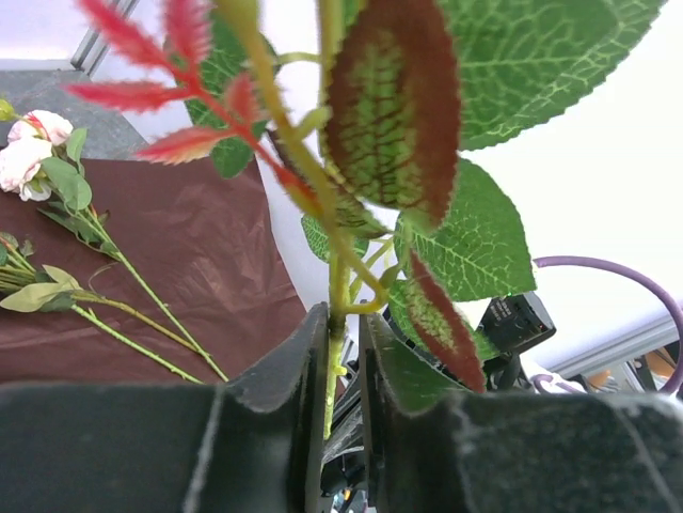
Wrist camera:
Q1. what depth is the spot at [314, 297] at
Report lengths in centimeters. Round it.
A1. 88 cm

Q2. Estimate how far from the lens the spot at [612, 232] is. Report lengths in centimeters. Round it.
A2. 66 cm

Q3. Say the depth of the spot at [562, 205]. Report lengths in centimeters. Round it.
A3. 66 cm

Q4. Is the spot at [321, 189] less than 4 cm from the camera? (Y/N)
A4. N

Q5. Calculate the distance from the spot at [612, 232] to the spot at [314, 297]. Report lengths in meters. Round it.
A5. 0.55 m

